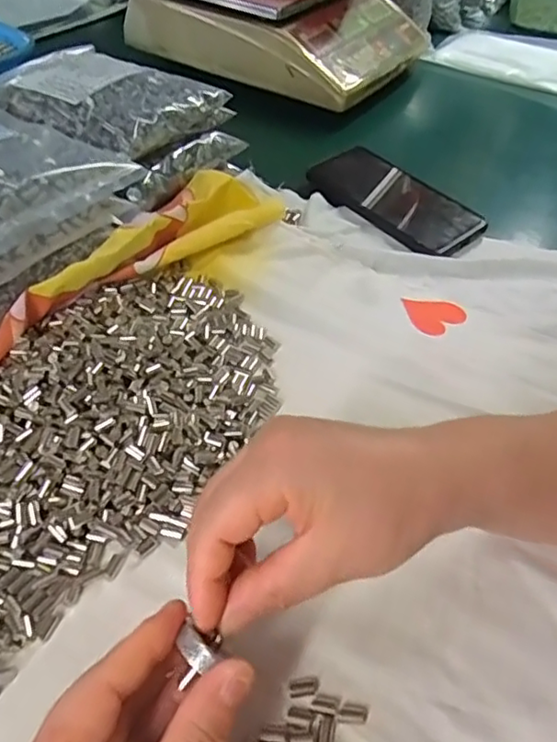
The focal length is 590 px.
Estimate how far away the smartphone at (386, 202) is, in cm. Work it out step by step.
Opposite edges: (321, 162), (468, 245)
Physical size across the view ~ 15.4 cm
Size in pixels = sqrt((468 - 321)**2 + (245 - 162)**2) = 169 px
Distance = focal length * physical size / size in pixels = 590 * 15.4 / 169 = 53.8 cm
